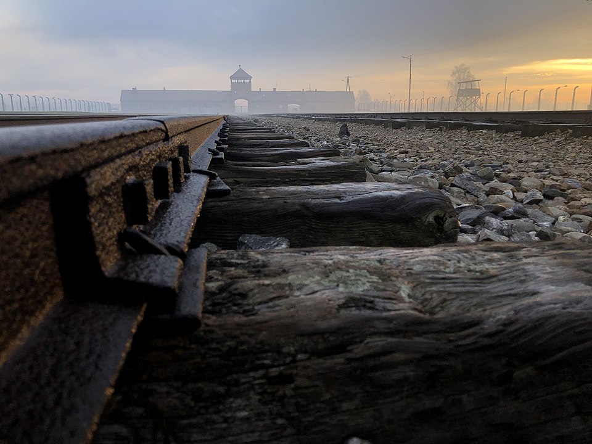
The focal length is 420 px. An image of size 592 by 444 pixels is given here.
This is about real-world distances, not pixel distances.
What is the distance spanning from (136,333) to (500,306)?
654mm

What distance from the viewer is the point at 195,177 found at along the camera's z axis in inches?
67.6

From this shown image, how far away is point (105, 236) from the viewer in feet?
2.28

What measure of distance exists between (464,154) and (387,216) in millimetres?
5684

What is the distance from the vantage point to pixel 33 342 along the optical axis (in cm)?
54

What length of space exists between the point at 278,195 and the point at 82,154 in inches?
45.0

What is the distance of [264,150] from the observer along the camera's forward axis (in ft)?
12.6

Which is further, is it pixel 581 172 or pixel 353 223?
pixel 581 172

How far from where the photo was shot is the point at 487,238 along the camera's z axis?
2.32 meters

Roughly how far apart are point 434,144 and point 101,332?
8.60 metres

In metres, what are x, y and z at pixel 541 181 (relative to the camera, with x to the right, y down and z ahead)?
(2.34, -0.39, 4.02)

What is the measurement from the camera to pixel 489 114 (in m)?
17.7

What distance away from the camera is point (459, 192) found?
3.73m

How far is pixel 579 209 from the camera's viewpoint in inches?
126

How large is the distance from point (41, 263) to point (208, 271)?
0.34 m

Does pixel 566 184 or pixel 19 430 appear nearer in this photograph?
pixel 19 430

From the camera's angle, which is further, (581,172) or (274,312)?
(581,172)

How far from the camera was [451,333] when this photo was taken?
28.5 inches

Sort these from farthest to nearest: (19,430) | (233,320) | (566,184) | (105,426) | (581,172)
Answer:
1. (581,172)
2. (566,184)
3. (233,320)
4. (105,426)
5. (19,430)

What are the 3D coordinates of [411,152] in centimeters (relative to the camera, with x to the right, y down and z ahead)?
(190, -114, 691)

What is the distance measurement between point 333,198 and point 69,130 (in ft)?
3.85

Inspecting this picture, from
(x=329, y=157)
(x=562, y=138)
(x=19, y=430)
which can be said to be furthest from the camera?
(x=562, y=138)

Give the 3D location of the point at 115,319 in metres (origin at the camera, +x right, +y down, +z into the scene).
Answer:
(-0.27, 0.14, 0.62)
